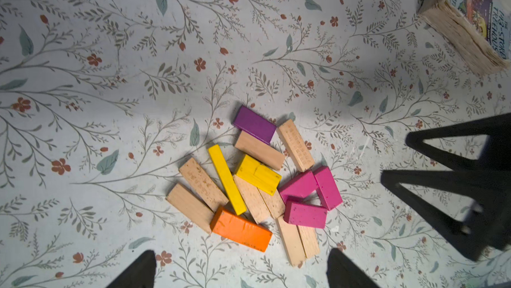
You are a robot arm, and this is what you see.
Image-space vertical direction needed to move the yellow block at (252, 170) onto the purple block at (249, 122): up or down? Answer: up
Direction to move the tan block at (201, 183) so it's aligned with the gripper (right/left, image frame)? Answer: right
Which way do you shift the gripper sideways to narrow the gap between it and the purple block at (249, 122)? Answer: right
